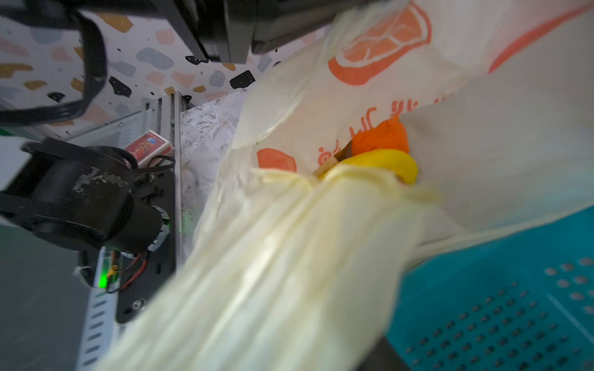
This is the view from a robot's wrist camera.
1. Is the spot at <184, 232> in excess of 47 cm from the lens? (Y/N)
N
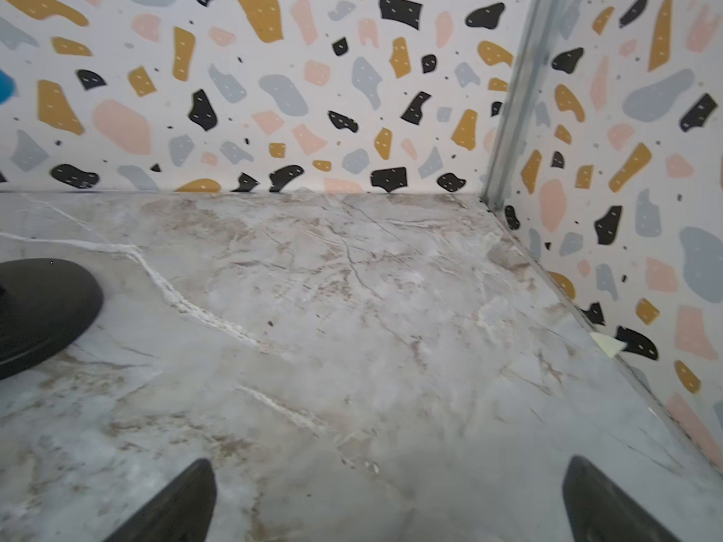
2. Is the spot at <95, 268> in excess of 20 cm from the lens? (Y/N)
Y
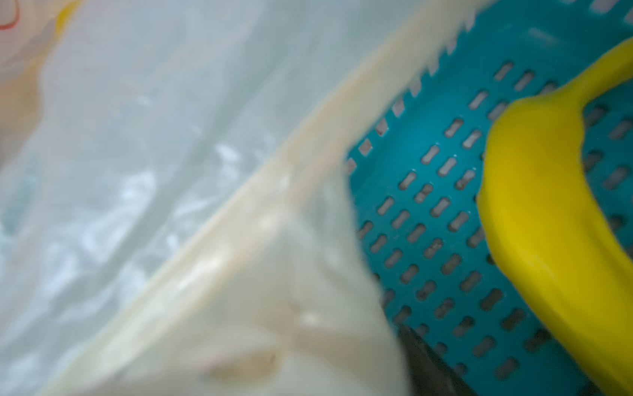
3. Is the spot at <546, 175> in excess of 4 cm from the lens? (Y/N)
Y
